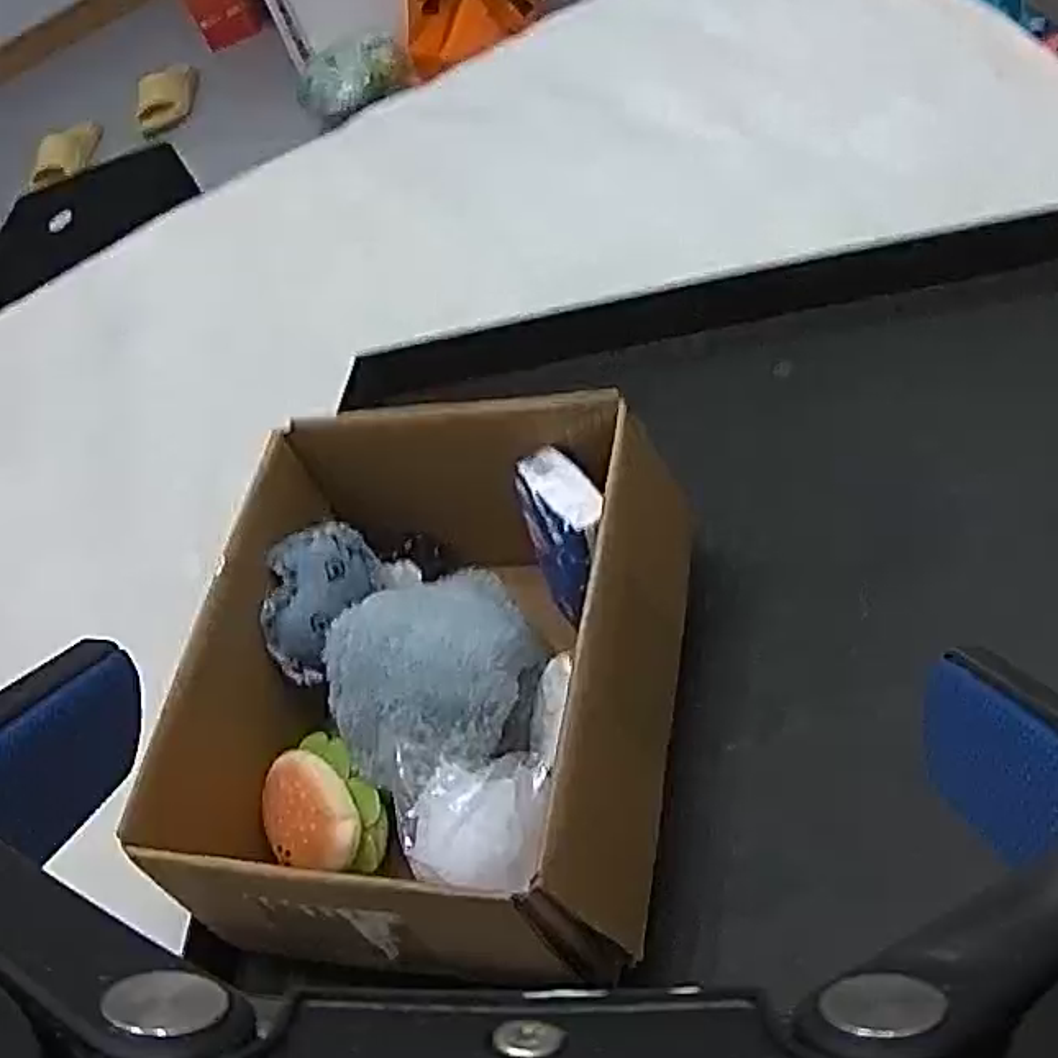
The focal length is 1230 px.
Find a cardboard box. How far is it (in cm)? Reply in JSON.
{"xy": [642, 588], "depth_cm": 39.8}
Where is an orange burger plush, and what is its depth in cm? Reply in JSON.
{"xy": [314, 804], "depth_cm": 39.1}
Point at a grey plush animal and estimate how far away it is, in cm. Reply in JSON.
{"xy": [428, 661], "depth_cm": 38.8}
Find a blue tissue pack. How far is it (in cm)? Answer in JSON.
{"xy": [558, 522], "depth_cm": 41.7}
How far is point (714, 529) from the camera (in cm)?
48.7
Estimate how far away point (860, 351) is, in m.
0.520
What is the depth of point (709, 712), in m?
0.429
